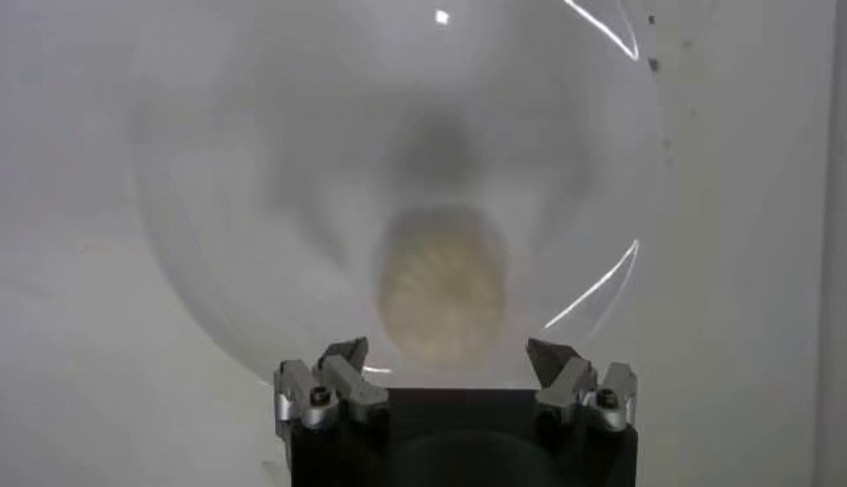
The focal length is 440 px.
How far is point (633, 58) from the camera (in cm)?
29.4
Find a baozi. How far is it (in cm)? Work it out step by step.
Location: (442, 297)
Edge pixels: (442, 228), (442, 364)
Span in the image = 364 − 228 = 136 px
Real span ≈ 9.4 cm
Depth = focal length × real span ÷ span in the image = 440 × 9.4 ÷ 136 = 30.4 cm
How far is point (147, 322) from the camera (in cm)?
26.6
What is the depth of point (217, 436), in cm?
27.8
